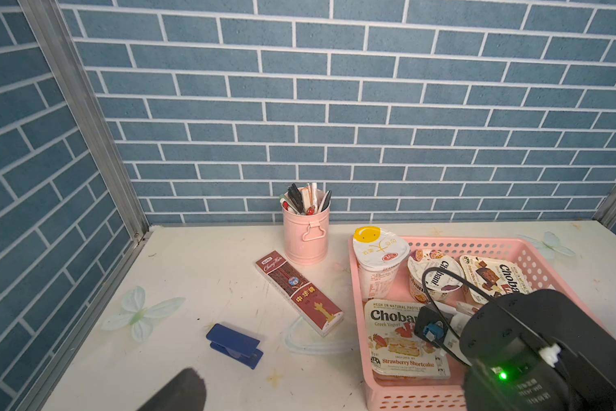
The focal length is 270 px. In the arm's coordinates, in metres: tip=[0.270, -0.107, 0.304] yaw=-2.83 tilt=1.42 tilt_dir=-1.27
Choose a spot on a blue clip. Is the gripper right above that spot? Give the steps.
Blue clip: pixel (233, 344)
Spot straight below the gripper: below the image
Offset right in the image: about -0.119 m
Offset up in the image: about 0.169 m
Image right, in the arm's axes = (cos(yaw), sin(yaw)) = (cos(-2.83), sin(-2.83)) = (-0.952, -0.307)
Image up, in the arm's axes = (-sin(yaw), cos(yaw)) = (0.307, -0.952)
Move = offset right * image right + offset up * image up = -0.119 * (-0.952, -0.307) + 0.169 * (0.307, -0.952) = (0.165, -0.124) m
New position = tip + move = (0.270, -0.107) + (0.165, -0.124) = (0.435, -0.231) m
Distance to move = sqrt(0.165^2 + (-0.124)^2) = 0.206 m
Lined up (within 0.02 m)? 0.206 >= 0.02, so no
